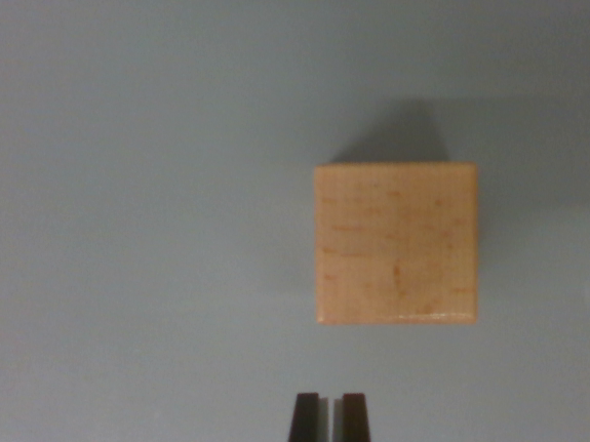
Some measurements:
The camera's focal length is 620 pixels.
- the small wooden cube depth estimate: 17.1 cm.
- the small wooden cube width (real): 4.4 cm.
